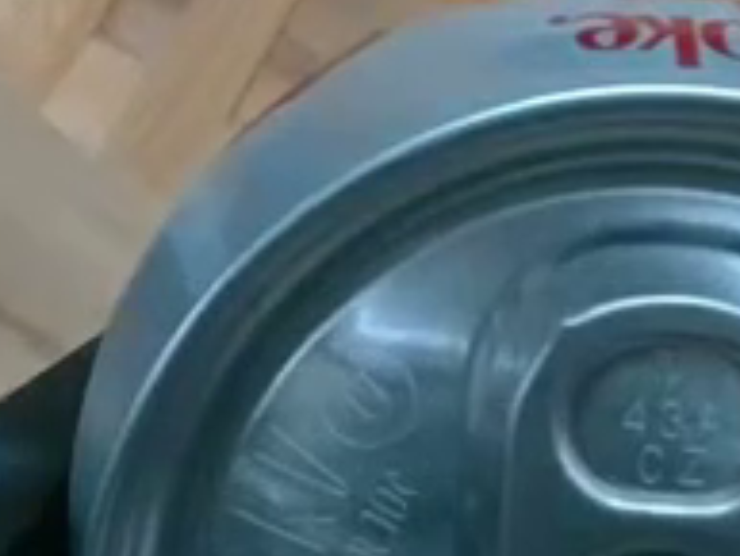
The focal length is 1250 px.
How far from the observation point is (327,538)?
0.07m

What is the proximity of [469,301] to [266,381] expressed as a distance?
0.040ft

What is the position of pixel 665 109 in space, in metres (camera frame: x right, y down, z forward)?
(0.016, -0.009, 0.066)

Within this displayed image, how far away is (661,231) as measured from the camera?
0.07 metres

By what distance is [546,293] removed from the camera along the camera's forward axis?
0.07 meters

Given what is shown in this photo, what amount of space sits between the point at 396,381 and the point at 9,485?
0.078 feet

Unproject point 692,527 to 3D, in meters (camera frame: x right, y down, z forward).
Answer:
(0.018, 0.013, 0.068)

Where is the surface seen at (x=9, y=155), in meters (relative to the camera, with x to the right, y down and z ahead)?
(-0.110, -0.039, 0.393)

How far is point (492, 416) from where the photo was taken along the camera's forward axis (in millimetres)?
69

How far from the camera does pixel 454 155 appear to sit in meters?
0.07

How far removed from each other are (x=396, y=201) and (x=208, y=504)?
0.02 metres

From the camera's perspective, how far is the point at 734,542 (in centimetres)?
6.8

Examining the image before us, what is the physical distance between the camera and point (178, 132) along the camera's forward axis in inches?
8.15

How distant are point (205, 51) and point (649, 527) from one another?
0.500ft

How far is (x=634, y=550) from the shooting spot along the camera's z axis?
6.8cm

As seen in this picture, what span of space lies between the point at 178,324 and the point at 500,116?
21mm

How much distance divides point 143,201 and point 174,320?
320mm

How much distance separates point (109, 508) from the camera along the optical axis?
0.233ft
